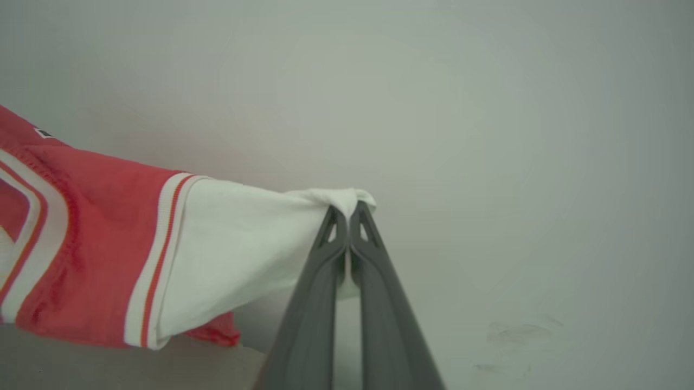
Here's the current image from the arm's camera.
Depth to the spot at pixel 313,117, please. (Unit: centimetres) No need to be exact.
roughly 29 centimetres
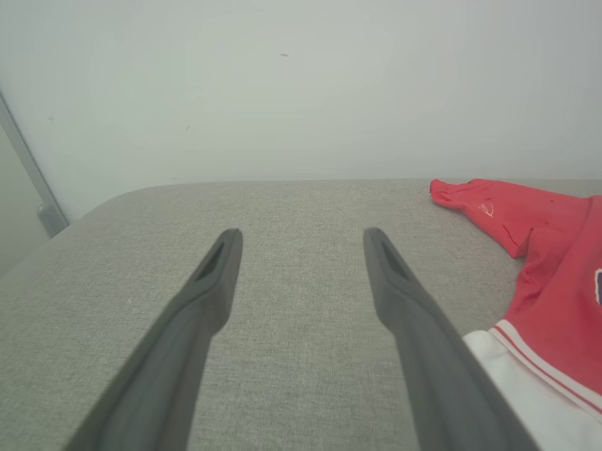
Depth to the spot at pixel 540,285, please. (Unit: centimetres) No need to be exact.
roughly 22 centimetres
